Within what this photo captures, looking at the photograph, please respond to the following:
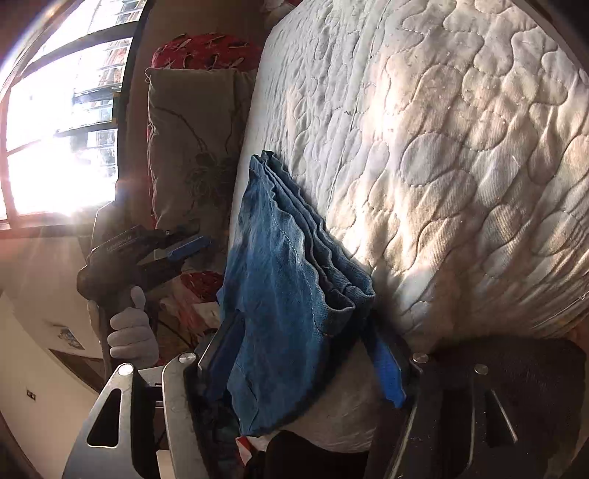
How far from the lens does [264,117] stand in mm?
287

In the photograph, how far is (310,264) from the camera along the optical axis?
12.0 centimetres

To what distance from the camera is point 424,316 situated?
0.083 m

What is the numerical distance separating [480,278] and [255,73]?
0.601 meters

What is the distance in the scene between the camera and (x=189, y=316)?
1.037 m

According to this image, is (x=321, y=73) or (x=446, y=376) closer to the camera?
(x=446, y=376)

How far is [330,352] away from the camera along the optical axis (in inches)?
4.90

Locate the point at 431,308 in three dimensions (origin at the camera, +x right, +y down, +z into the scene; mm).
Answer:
(54, 23, 80)

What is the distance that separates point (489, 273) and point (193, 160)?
59.9 centimetres

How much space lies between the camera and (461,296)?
7.3cm

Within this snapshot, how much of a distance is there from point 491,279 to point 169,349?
1461 millimetres

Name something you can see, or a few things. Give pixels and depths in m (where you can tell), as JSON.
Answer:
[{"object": "window", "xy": [63, 122]}, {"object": "grey floral pillow", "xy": [191, 147], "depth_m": 0.470}]

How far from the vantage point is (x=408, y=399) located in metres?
0.062

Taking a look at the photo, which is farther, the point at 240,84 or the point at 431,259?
the point at 240,84

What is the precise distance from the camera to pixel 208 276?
0.897 meters

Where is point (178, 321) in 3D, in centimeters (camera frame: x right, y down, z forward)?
(-76.4, 42.6, 122.7)

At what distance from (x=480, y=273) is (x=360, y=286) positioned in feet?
0.185
